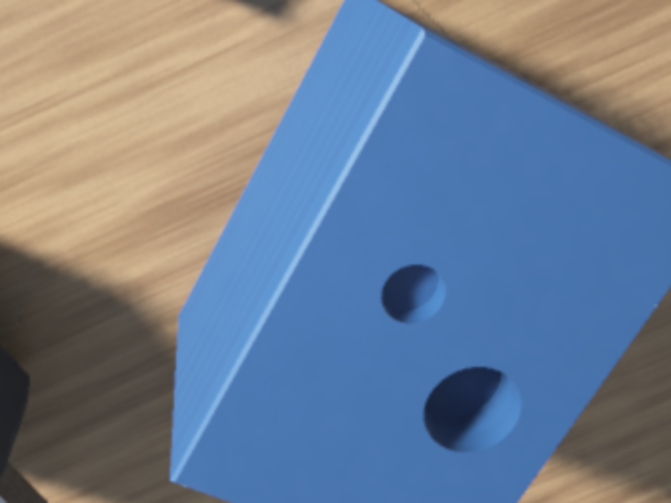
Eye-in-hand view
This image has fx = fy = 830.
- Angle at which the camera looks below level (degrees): 65
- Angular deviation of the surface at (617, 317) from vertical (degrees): 90
